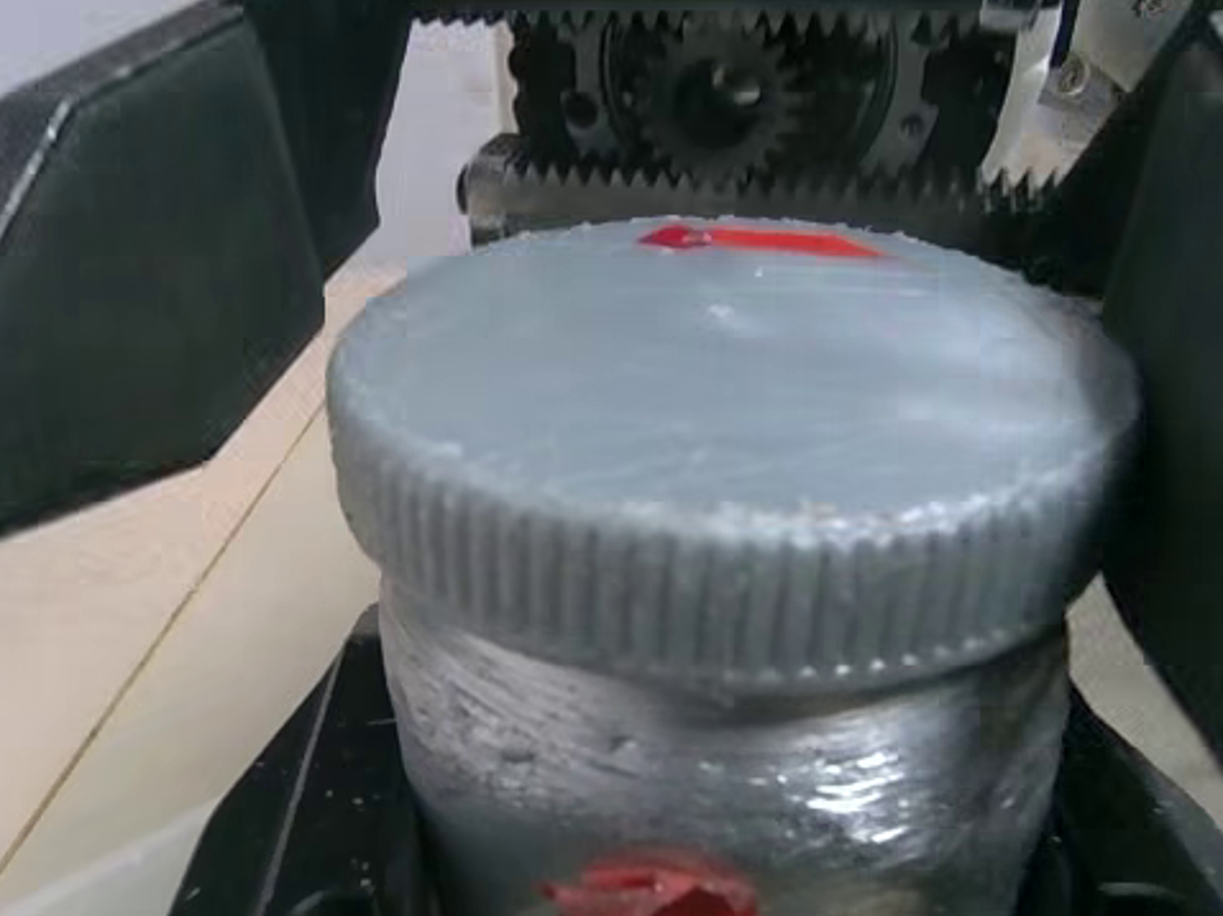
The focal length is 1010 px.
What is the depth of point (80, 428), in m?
0.062
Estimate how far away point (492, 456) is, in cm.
5.2
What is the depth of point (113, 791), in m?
0.292
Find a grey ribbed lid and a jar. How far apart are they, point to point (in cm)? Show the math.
Grey ribbed lid: at (914, 536), depth: about 4.8 cm
Jar: at (663, 702), depth: about 5.3 cm
Offset across the image: about 1.4 cm
Depth offset = 5.3 - 4.8 = 0.5 cm
Total distance = sqrt(offset across the image^2 + depth offset^2) = sqrt(1.4^2 + 0.5^2) = 1.5 cm
